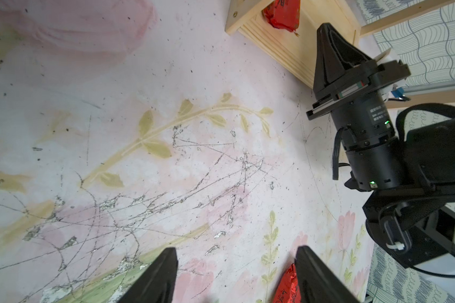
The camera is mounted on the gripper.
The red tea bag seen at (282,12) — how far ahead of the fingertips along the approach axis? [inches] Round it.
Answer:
approx. 8 in
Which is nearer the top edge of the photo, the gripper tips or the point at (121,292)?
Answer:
the gripper tips
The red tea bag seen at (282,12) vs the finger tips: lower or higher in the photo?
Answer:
higher
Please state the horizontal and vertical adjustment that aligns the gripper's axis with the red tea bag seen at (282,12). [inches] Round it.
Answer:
2 in right / 5 in up
